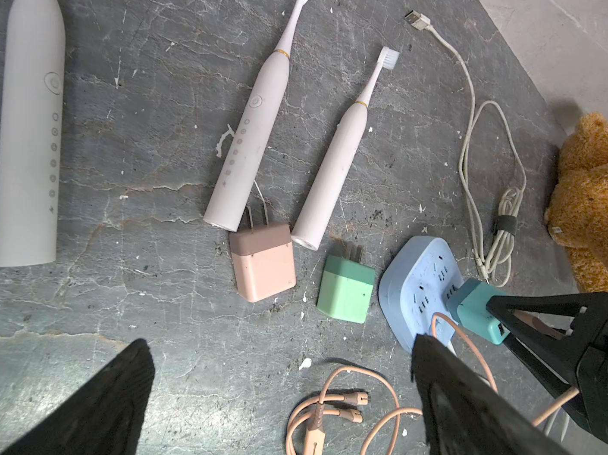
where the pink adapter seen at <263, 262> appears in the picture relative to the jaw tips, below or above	Above
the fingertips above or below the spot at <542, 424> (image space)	Above
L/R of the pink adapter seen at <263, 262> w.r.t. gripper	Left
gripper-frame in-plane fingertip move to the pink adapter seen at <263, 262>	1.5 cm to the left, then 4.1 cm down
